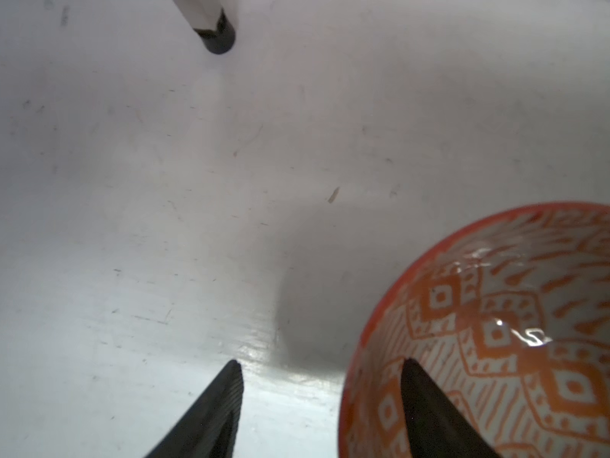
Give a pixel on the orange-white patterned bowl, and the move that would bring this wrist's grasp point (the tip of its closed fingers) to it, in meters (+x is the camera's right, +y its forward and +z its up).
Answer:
[532, 329], offset (0.087, 0.004, 0.011)

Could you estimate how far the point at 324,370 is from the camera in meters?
0.124

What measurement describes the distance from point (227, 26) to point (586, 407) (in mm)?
213

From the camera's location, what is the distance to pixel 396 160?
11.6 cm

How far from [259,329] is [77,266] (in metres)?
0.094

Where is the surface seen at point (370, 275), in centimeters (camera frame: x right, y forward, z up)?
(3.1, 11.9, -2.1)

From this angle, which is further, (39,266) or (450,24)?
(39,266)

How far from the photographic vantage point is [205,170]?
0.413ft

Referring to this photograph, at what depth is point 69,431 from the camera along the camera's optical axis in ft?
0.445

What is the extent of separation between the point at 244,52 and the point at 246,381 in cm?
14.8

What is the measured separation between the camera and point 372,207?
0.387ft

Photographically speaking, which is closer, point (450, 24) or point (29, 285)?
point (450, 24)

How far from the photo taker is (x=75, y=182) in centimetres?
13.3

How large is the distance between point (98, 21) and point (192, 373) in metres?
0.166

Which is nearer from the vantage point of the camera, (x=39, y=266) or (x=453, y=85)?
(x=453, y=85)

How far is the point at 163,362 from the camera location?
13.0 cm

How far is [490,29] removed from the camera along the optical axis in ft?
0.365

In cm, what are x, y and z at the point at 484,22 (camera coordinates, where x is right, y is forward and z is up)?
(8.3, 11.2, 8.9)
